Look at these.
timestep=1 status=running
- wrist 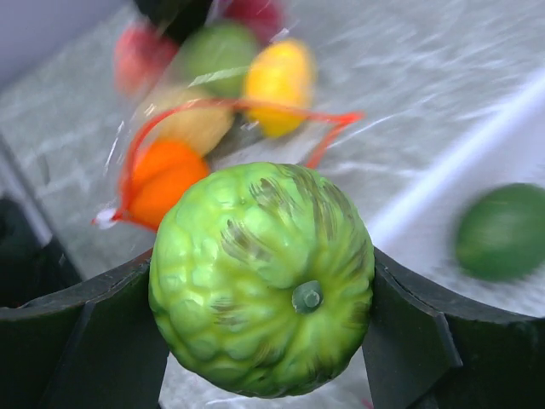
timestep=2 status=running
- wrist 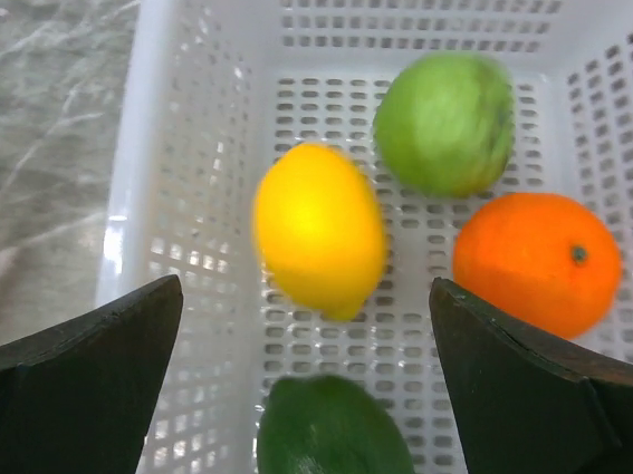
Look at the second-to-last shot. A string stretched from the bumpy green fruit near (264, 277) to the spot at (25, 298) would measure 0.33 m.
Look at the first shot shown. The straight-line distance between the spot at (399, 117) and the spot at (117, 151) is 0.31 m.
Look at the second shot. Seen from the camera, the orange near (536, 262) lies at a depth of 0.20 m.
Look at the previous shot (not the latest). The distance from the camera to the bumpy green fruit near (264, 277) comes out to 0.09 m.
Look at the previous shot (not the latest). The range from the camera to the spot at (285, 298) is 0.09 m.
